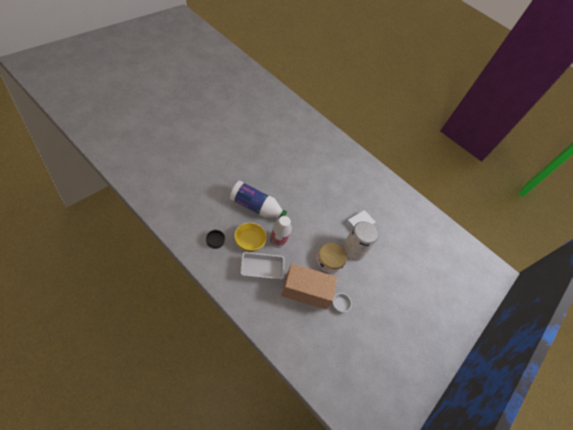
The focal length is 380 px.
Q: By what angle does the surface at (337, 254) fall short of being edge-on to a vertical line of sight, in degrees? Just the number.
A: 90
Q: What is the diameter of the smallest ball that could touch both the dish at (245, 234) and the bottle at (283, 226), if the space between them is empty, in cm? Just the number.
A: 1.3
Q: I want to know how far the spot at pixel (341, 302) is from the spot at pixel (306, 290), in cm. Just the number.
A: 12.8
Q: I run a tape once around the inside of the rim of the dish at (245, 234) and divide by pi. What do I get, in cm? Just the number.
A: 8.5
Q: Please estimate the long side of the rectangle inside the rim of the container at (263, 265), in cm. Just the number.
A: 10.9
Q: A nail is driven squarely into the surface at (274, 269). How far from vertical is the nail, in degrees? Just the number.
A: 0
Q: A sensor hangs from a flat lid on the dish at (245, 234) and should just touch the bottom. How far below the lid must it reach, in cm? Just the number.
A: 2.5
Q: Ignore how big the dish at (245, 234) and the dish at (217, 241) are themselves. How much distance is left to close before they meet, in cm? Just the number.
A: 2.7
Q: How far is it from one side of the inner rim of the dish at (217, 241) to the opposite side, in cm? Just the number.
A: 4.9
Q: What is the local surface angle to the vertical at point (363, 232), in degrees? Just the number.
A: 90
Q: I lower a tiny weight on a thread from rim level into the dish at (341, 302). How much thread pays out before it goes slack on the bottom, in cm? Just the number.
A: 1.4
